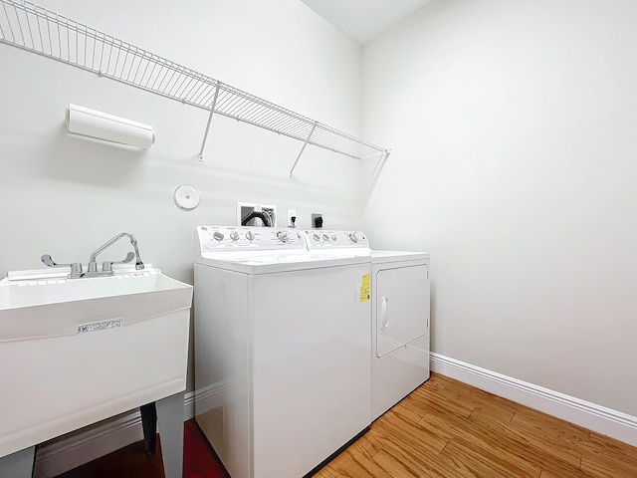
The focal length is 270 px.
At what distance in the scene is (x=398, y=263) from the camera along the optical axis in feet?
5.25

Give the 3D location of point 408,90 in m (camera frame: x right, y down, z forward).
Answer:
(0.73, -1.21, 2.17)

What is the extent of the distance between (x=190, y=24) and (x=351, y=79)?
143 centimetres

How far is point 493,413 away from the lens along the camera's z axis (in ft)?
5.00

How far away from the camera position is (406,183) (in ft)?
7.20

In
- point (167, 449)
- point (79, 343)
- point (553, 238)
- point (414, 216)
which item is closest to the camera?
point (79, 343)

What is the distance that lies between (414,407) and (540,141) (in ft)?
5.67

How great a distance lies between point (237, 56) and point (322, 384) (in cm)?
194

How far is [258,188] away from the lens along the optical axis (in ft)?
5.86

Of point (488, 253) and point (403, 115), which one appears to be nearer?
point (488, 253)

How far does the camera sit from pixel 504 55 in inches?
66.0

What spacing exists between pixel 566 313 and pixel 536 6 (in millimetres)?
1768

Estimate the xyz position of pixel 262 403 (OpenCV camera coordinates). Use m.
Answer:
(-0.21, 0.60, 0.98)

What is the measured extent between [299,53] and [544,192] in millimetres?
1911

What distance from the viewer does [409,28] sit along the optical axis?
7.04 ft

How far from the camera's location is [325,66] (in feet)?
7.28

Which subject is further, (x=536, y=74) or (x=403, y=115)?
(x=403, y=115)

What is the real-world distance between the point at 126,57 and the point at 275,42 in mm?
1000

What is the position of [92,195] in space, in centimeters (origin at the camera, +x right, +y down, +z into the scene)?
(-104, -20, 122)

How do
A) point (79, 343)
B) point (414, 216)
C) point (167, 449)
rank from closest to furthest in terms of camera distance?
point (79, 343) → point (167, 449) → point (414, 216)

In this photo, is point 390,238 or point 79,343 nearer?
point 79,343

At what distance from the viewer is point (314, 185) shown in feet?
7.01

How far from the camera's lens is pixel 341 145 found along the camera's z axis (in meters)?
2.33
